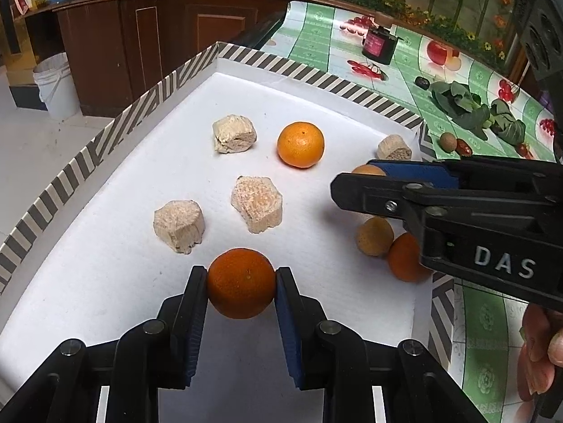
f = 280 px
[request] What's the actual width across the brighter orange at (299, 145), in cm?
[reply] 3.3 cm
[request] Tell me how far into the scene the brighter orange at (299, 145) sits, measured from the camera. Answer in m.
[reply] 0.183 m
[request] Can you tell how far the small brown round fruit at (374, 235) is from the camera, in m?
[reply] 0.154 m
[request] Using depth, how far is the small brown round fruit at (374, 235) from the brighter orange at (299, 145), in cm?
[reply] 7.7 cm
